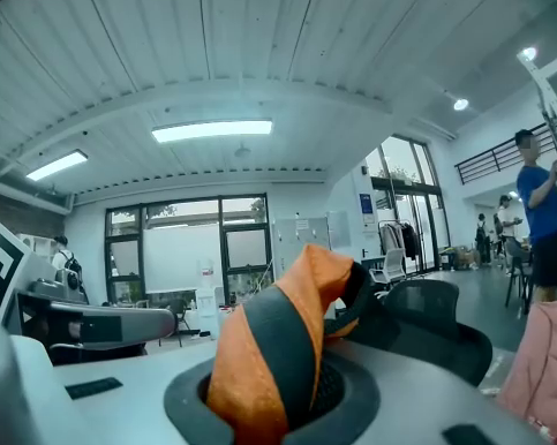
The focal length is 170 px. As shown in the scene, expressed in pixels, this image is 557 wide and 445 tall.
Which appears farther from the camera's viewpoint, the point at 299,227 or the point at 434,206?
the point at 434,206

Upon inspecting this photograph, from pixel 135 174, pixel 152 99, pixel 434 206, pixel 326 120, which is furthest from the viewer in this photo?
pixel 434 206

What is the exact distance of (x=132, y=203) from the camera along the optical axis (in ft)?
10.302

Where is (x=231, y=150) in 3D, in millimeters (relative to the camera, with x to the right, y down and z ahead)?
(-740, -1153, 2664)

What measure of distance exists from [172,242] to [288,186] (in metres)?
2.684

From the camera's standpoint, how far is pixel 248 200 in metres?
3.700

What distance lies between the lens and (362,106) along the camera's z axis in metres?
1.677

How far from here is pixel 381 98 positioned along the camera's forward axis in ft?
5.720

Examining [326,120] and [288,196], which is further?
[288,196]

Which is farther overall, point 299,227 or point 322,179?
point 322,179

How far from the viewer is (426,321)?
1.455 ft

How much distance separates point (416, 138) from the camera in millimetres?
5138

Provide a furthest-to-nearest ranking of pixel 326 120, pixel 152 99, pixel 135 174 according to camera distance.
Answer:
pixel 135 174 > pixel 326 120 > pixel 152 99

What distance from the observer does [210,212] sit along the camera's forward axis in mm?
3519

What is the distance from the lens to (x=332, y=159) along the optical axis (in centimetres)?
323.7

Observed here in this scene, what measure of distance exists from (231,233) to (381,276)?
9.930ft

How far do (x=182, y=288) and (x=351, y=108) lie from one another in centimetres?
402.2

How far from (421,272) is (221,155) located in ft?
18.885

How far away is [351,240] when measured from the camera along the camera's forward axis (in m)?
3.267

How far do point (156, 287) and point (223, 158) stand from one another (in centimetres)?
288.9

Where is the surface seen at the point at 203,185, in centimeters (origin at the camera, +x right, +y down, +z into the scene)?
(-146.2, -75.8, 327.9)

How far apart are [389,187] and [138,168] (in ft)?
19.142

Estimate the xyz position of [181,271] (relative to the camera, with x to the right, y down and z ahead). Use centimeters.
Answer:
(-197.4, 96.0, 317.6)
